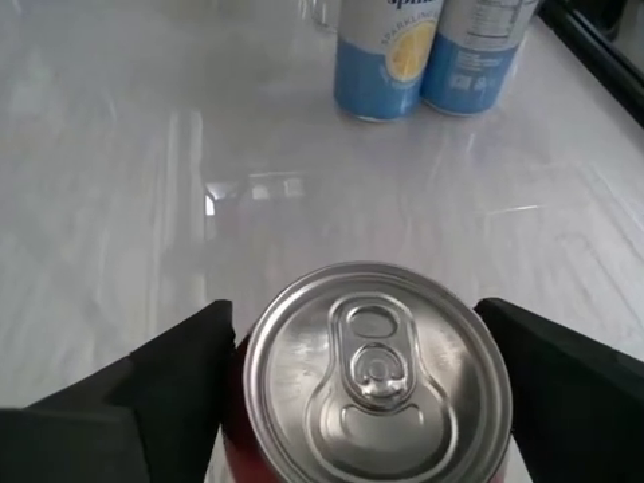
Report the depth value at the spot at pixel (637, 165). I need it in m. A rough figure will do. around 0.28m
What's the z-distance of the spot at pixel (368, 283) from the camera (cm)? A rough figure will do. around 10cm
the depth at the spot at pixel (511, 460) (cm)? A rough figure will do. around 18cm
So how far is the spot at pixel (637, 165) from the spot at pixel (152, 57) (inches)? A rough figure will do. around 13in
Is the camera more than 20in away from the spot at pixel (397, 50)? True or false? false
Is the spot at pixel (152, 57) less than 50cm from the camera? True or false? true
